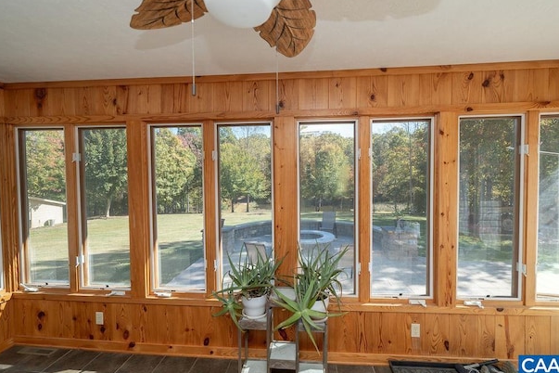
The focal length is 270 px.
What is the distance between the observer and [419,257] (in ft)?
7.44

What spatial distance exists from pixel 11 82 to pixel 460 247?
413 cm

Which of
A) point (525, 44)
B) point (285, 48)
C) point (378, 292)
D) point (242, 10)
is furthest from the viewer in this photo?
point (378, 292)

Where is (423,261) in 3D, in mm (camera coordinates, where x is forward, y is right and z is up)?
(2263, 1220, -633)

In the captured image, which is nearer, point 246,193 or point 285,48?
point 285,48

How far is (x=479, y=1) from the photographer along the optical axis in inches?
52.7

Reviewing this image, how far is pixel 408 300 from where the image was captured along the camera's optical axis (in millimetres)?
2219

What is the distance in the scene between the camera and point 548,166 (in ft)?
6.89

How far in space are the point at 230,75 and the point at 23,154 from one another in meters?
2.11

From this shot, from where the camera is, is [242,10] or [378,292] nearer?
[242,10]

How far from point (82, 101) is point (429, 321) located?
11.5 ft

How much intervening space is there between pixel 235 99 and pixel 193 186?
84 cm

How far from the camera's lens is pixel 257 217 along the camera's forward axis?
2410 millimetres

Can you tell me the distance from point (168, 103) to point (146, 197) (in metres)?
0.84

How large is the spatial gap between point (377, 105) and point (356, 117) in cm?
19

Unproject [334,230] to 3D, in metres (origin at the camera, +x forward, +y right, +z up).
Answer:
(2.32, 0.47, -0.38)

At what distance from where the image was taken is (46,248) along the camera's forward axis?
259 cm

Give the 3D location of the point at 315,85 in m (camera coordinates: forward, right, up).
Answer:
(2.22, 0.30, 0.83)

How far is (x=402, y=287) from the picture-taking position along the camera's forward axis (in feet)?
7.46

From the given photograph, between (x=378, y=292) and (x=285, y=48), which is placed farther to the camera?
(x=378, y=292)

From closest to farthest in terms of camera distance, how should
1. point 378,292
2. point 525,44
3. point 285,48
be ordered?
1. point 285,48
2. point 525,44
3. point 378,292

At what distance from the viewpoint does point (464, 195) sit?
218cm

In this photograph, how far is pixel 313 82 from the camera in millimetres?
2219
